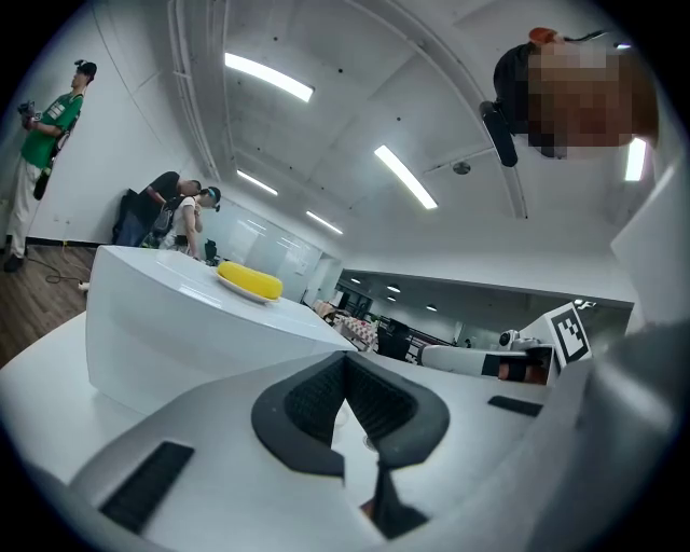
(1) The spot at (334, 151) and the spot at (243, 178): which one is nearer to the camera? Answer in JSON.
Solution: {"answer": "spot at (334, 151)"}
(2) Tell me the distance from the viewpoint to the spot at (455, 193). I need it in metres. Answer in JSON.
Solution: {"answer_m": 2.6}
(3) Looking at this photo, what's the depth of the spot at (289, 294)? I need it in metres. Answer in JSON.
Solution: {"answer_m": 5.3}
